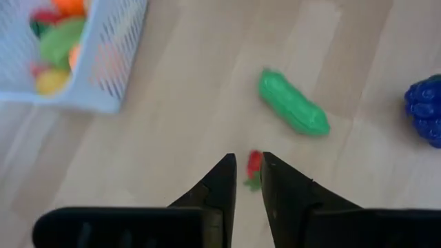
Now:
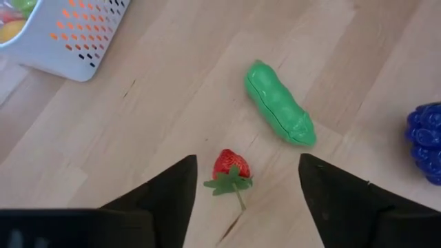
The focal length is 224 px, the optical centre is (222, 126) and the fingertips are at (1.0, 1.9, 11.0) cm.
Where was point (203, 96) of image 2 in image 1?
[224, 106]
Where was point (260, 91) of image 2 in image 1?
[275, 96]
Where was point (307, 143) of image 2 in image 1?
[323, 132]
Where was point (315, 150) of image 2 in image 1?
[331, 136]
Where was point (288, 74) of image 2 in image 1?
[294, 75]
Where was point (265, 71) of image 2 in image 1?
[276, 78]
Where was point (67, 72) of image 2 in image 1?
[99, 106]
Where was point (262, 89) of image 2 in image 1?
[277, 93]
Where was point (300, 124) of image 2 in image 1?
[315, 117]
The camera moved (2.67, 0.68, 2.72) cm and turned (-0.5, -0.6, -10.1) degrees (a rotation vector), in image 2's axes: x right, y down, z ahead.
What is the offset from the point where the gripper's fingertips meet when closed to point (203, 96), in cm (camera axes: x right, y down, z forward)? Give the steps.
In image 1: (224, 106)
Lens distortion: small
Without the rotation = (224, 106) rotated by (0.5, 0.6, 10.1) degrees = (230, 105)
Disparity in x = 230 − 203 = 27 px
Pixels from centre = 230 − 222 = 8 px
Depth = (focal length × move right − pixels from centre × move ahead) / disparity = (224 × 2.67 − 8 × 2.72) / 27 = (598.08 − 21.76) / 27 = 576.32 / 27 = 21.3 cm
Right of the camera = (x − centre x) × depth / focal length = (203 − 222) × 21.3 / 224 = -1.8 cm
Down from the camera = (y − centre y) × depth / focal length = (96 − 126) × 21.3 / 224 = -2.9 cm
From the fingertips = (right, down, depth) − fingertips = (-1.8, -2.9, 21.3) − (1.0, 1.9, 11.0) = (-2.8, -4.8, 10.3) cm
If I closed now, would that point be between the fingertips? no
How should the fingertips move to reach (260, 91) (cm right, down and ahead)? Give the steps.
In image 1: (275, 96)
Lens distortion: small
Without the rotation = (275, 96) rotated by (0.5, 0.6, 10.1) degrees = (282, 104)
Disparity in x = 282 − 260 = 22 px
Pixels from centre = 282 − 222 = 60 px
Depth = (focal length × move right − pixels from centre × move ahead) / disparity = (224 × 2.67 − 60 × 2.72) / 22 = (598.08 − 163.2) / 22 = 434.88 / 22 = 19.8 cm
Right of the camera = (x − centre x) × depth / focal length = (260 − 222) × 19.8 / 224 = 3.4 cm
Down from the camera = (y − centre y) × depth / focal length = (91 − 126) × 19.8 / 224 = -3.1 cm
From the fingertips = (right, down, depth) − fingertips = (3.4, -3.1, 19.8) − (1.0, 1.9, 11.0) = (2.4, -5.0, 8.8) cm
If I closed now, would that point be between the fingertips? no
